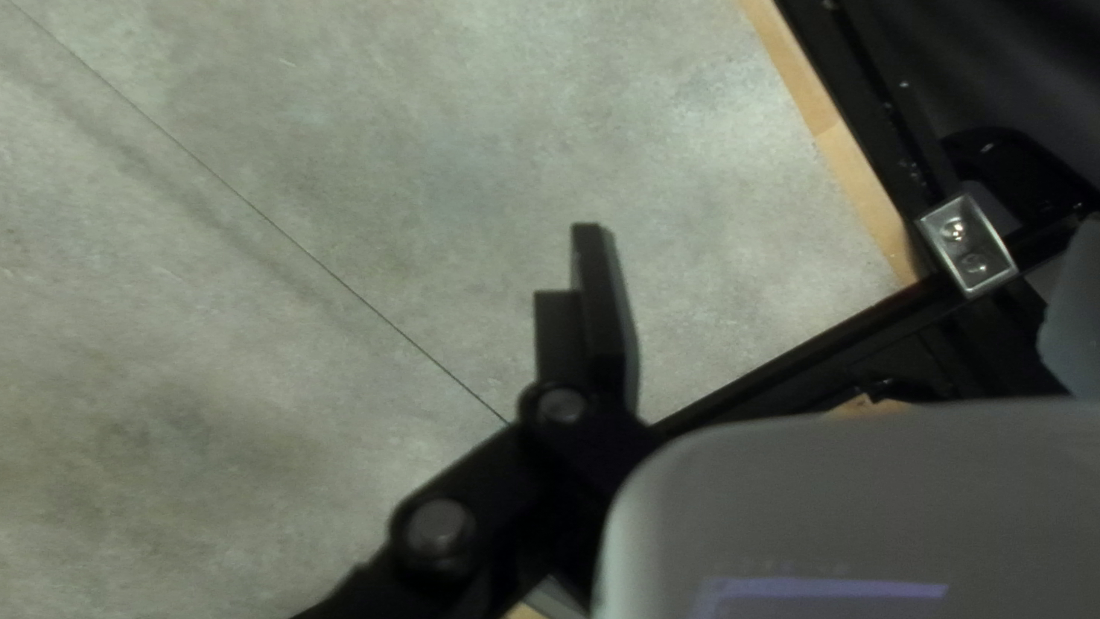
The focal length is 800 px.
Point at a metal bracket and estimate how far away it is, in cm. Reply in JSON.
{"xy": [964, 241], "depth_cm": 28.2}
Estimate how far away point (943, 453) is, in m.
0.077
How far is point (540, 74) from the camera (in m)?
0.246
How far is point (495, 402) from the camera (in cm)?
32.6
